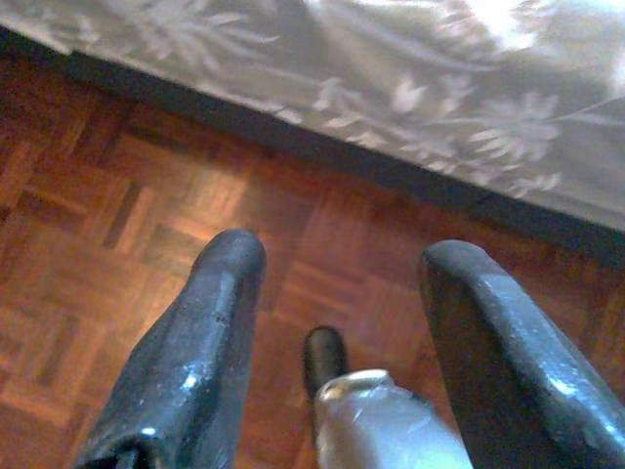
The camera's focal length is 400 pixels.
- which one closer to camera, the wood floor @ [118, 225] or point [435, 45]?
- For the wood floor @ [118, 225] versus point [435, 45], closer to the camera is point [435, 45].
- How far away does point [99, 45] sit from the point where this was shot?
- In camera coordinates, point [99, 45] has a depth of 50.7 cm.
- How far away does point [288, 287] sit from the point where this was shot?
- Point [288, 287] lies at roughly 69.5 cm from the camera.
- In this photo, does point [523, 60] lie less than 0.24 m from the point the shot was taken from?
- nope
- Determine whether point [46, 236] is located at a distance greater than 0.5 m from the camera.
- yep
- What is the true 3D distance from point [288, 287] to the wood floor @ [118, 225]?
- The actual distance between point [288, 287] and the wood floor @ [118, 225] is close to 32.6 cm.
